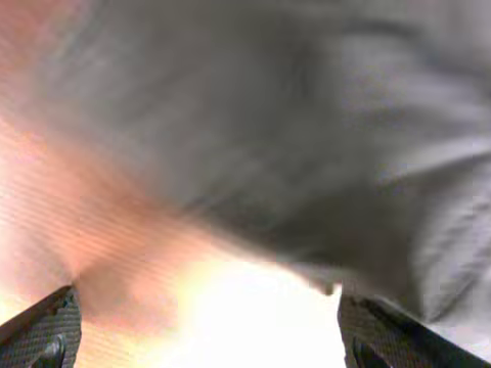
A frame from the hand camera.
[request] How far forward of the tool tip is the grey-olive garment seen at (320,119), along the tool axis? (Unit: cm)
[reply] 0.9 cm
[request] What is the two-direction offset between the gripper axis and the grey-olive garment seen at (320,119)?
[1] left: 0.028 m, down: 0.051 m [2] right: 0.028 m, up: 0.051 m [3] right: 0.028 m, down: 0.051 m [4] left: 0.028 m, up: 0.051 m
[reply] 2
